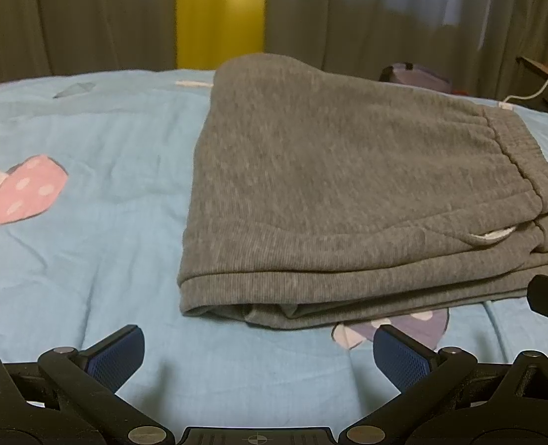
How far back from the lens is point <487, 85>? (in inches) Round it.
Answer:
around 50 in
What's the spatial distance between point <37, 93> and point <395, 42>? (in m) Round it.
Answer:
around 1.18 m
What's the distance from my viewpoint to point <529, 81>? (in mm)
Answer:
around 1153 mm
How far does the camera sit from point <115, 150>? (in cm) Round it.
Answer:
around 34 cm
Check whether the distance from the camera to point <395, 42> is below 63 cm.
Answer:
no
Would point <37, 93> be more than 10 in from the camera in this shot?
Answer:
yes
